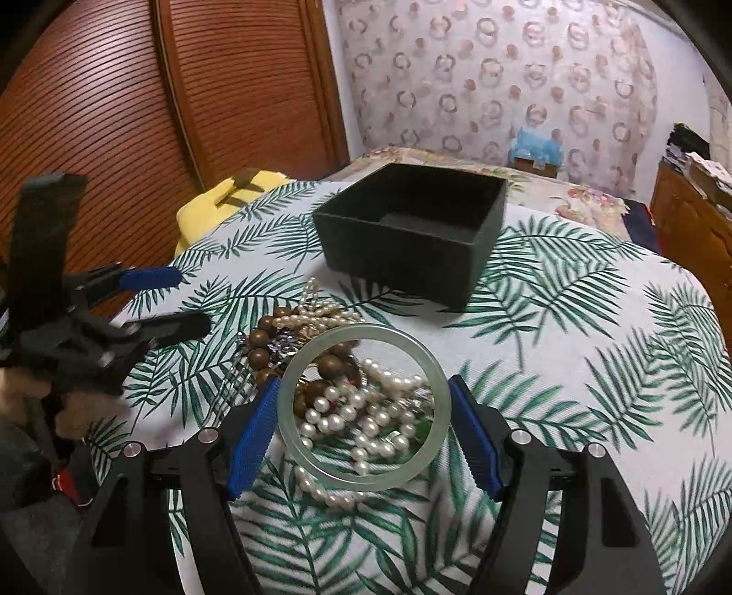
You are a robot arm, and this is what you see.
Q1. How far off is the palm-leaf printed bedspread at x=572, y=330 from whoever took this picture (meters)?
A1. 0.162

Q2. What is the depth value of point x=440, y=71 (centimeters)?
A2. 138.8

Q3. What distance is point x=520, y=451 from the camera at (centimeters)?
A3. 6.5

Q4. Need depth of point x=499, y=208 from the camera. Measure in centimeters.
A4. 19.8

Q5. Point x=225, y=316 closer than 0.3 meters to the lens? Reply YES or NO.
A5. YES

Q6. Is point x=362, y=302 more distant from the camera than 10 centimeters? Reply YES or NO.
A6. YES

